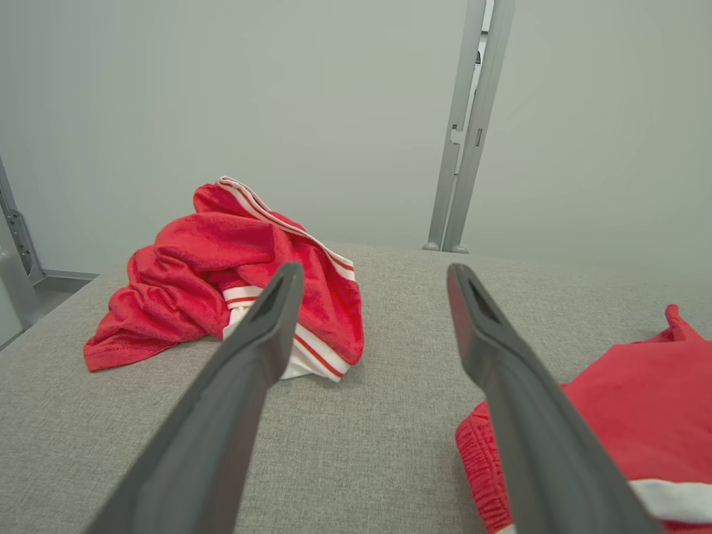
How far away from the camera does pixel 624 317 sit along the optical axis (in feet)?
1.26

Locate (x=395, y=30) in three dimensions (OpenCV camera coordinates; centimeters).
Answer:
(7.3, -43.5, 64.5)

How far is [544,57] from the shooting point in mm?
644

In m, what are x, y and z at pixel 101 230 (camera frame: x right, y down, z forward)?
(-0.621, -0.090, 0.881)

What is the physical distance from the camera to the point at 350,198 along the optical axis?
0.81 meters

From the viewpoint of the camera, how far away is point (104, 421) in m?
0.25

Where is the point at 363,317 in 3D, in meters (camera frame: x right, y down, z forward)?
(0.007, 0.048, 0.354)

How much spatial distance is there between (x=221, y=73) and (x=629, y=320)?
77.9 centimetres

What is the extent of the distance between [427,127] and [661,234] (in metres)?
0.59

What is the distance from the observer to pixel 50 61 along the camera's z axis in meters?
0.70

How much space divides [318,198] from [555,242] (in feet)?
1.81

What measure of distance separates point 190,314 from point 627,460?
0.31 metres

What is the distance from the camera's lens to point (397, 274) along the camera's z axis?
0.43m

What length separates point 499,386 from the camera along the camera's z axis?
70 mm

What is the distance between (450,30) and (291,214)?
48.6cm

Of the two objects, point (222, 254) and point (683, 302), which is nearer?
point (222, 254)

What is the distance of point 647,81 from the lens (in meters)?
0.65

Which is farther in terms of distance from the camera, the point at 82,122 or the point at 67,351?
the point at 82,122

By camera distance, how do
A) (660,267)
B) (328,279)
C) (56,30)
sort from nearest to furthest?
(328,279), (56,30), (660,267)

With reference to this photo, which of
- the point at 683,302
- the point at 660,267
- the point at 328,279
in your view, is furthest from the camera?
the point at 660,267

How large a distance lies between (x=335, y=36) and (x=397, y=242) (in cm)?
43.8

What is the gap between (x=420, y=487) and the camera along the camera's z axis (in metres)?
0.22

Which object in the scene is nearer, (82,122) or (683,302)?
(683,302)
